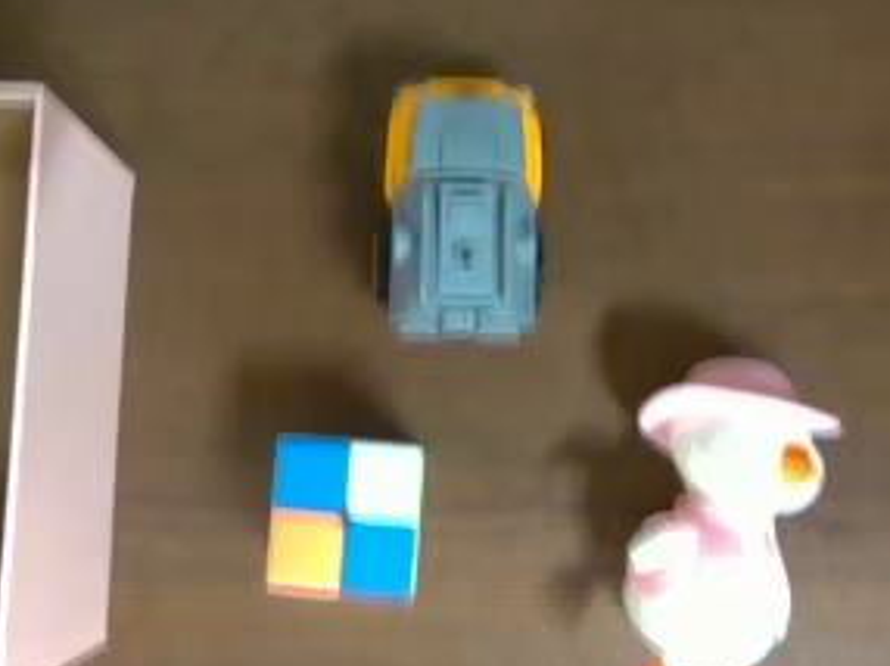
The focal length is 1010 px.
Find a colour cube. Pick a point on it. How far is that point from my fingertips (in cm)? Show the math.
Where the fingertips would meet: at (381, 613), depth ≈ 9.5 cm
Colour cube: at (346, 480), depth ≈ 34.4 cm
Ahead = object depth - fingertip depth = 34.4 - 9.5 = 24.9 cm
Right of the fingertips ≈ -1.2 cm
Down from the fingertips ≈ 4.6 cm
Total distance = √(ahead² + right² + down²) = √(24.9² + (-1.2)² + 4.6²) = 25.3 cm
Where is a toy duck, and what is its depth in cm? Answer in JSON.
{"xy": [707, 592], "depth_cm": 33.5}
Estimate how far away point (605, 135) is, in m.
0.420
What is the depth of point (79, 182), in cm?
35.0
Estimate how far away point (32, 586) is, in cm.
30.6
